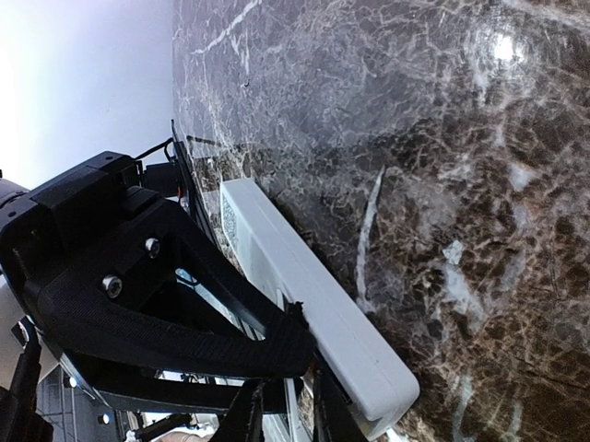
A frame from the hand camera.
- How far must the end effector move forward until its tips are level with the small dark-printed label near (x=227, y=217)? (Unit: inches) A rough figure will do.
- about 4 inches
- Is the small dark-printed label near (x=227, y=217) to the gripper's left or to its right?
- left
